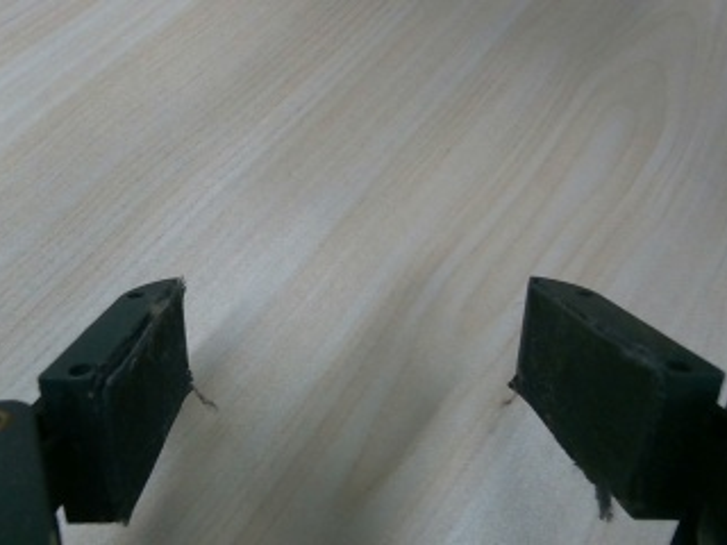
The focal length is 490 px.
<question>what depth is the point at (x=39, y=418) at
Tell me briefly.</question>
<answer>About 0.059 metres from the camera.</answer>
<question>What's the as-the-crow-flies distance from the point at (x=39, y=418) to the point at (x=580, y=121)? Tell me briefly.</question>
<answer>roughly 0.167 metres</answer>
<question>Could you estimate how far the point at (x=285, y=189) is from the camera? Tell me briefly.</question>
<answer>Somewhere near 0.135 metres.</answer>
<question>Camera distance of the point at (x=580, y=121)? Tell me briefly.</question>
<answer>0.165 metres.</answer>
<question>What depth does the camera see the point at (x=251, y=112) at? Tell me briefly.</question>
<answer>It's roughly 0.141 metres from the lens.</answer>
